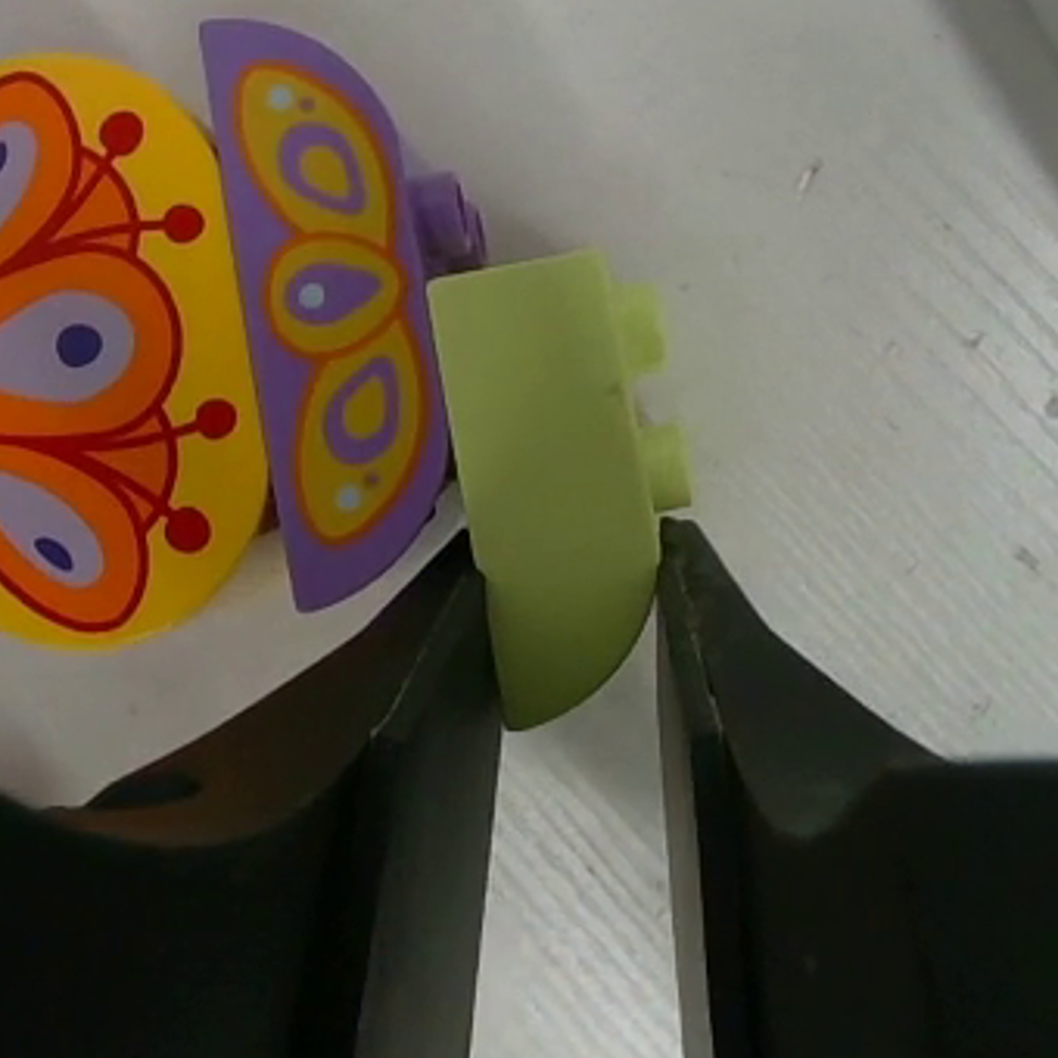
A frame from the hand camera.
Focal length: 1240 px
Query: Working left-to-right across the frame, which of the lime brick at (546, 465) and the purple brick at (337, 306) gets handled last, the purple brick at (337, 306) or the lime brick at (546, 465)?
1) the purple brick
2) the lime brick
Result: 2
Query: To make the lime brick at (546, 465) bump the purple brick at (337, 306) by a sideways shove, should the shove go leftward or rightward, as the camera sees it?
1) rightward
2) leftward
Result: 2
